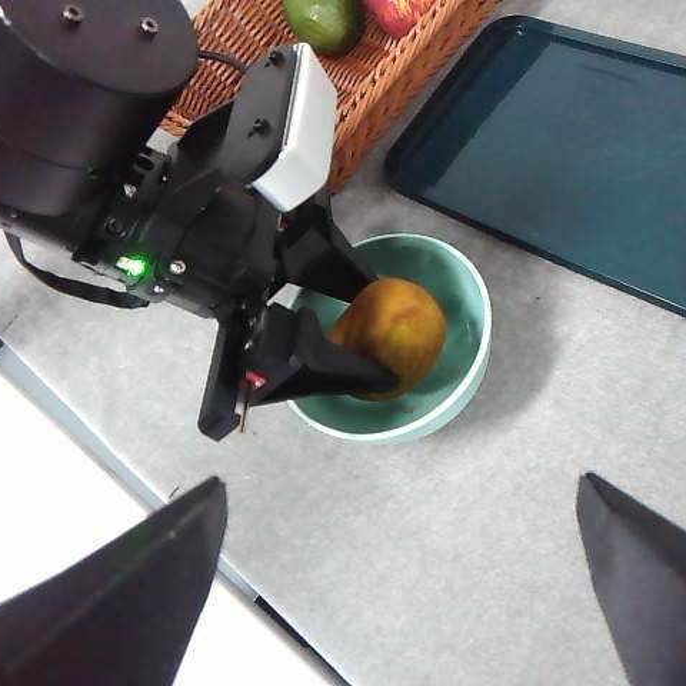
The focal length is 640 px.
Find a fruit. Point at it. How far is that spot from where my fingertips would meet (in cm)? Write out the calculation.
Where the fingertips would meet: at (406, 496), depth ≈ 12.3 cm
Fruit: at (392, 332), depth ≈ 31.4 cm
Forward = object depth − fingertip depth = 31.4 − 12.3 = 19.1 cm
Right of the fingertips ≈ -0.6 cm
Down from the fingertips ≈ -3.4 cm
Distance = √(forward² + right² + down²) = √(19.1² + (-0.6)² + (-3.4)²) = 19.4 cm
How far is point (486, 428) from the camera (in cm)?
35.3
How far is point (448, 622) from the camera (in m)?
0.318
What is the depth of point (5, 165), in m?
0.205
